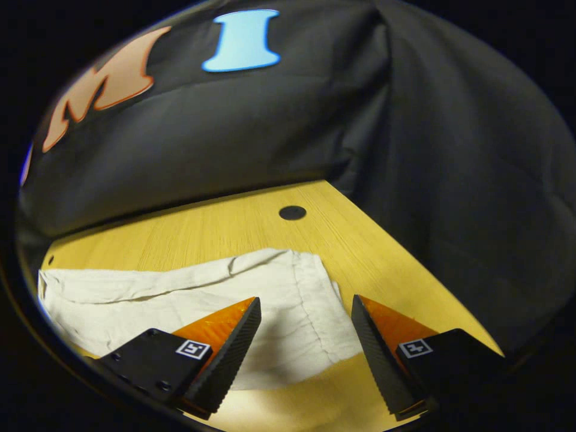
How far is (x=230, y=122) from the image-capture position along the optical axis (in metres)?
0.352

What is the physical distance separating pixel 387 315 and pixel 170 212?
488 mm

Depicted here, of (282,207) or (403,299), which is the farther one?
(282,207)

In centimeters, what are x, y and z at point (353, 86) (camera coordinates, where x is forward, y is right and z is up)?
(39.7, 16.8, 41.2)

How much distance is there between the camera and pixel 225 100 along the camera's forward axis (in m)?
0.320

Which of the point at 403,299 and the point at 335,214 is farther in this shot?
the point at 335,214

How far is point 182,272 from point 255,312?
0.144m

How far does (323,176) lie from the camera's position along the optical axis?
1.719 ft

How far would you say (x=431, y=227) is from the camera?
1.568 ft

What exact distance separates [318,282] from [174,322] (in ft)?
0.572

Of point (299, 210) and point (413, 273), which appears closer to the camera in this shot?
point (413, 273)

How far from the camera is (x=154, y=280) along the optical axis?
206mm

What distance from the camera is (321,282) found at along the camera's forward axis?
7.86 inches

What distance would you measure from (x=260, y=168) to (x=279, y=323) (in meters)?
0.381

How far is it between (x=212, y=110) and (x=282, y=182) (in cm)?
26.9

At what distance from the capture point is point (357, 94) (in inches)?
16.43

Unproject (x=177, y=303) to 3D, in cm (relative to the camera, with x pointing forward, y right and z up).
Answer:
(17.8, -13.4, -11.5)

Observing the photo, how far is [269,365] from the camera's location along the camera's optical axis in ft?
0.388

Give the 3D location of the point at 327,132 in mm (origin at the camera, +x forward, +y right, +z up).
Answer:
(451, 97, 249)

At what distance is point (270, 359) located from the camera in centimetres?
12.4

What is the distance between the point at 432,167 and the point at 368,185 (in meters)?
0.234

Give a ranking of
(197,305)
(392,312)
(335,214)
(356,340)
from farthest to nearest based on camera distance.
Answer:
(335,214)
(197,305)
(356,340)
(392,312)

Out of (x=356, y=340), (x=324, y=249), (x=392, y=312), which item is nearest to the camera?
(x=392, y=312)
